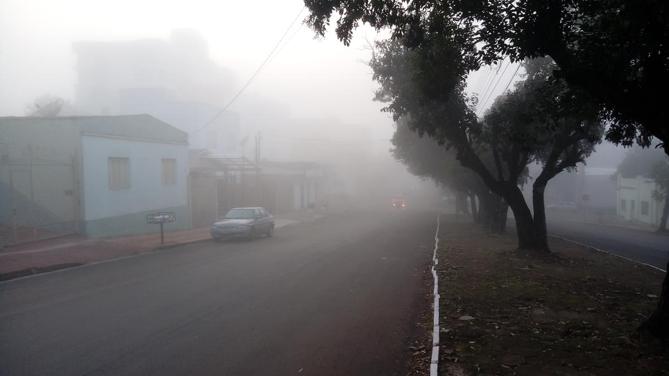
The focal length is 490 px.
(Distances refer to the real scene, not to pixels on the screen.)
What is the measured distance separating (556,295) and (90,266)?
11755 mm

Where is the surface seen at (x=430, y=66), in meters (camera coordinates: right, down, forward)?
(1.91, -2.43, 9.80)

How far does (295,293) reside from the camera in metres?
9.90

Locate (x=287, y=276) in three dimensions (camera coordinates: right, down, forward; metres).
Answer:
(-1.13, 2.16, 11.87)

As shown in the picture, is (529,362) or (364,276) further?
(364,276)

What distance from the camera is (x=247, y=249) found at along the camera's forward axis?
1770 cm

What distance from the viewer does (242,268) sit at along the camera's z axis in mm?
13203

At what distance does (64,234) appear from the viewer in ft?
62.0

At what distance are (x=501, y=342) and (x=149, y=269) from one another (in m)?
9.53

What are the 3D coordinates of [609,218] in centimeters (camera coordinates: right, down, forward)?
(2941, 331, 5231)

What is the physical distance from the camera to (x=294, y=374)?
549cm

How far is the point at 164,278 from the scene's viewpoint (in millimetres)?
11578

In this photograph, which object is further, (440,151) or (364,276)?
(440,151)

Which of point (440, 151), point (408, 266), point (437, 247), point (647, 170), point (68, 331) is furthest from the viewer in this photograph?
point (647, 170)

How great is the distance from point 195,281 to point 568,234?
2507cm

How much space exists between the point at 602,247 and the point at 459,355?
62.1 ft

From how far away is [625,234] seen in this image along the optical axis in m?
34.7

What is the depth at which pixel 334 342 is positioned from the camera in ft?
22.0

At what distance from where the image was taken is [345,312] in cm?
843

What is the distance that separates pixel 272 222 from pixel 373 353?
56.1 ft

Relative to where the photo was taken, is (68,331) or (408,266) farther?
(408,266)

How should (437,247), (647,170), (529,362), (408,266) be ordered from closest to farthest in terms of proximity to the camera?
(529,362)
(408,266)
(437,247)
(647,170)

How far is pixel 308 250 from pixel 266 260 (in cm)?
281
